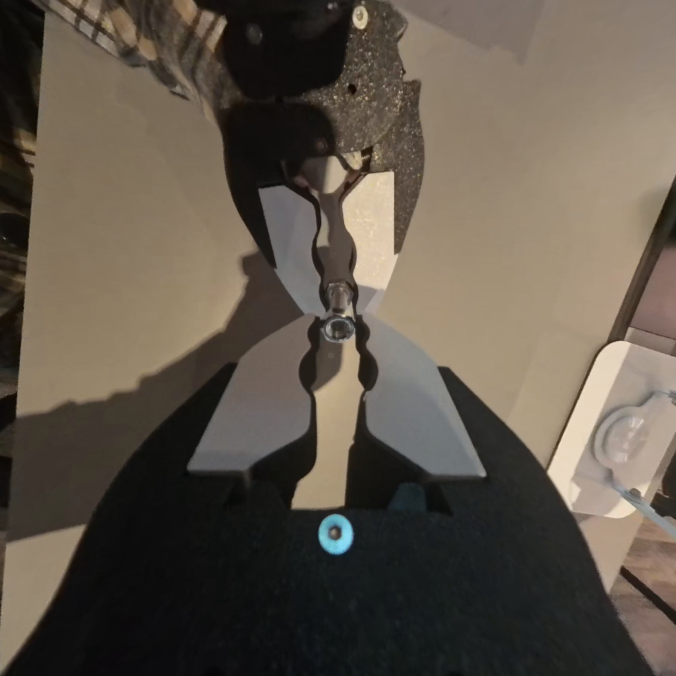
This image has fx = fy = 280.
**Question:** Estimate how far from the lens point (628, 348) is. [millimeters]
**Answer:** 336 mm.

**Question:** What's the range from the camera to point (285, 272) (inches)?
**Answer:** 6.4 in.

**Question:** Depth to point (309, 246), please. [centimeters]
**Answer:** 15.4 cm.

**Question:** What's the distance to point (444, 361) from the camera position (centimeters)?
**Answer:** 30.8 cm.

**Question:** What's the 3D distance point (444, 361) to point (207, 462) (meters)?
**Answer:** 0.283 m.

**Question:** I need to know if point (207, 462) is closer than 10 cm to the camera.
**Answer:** Yep.

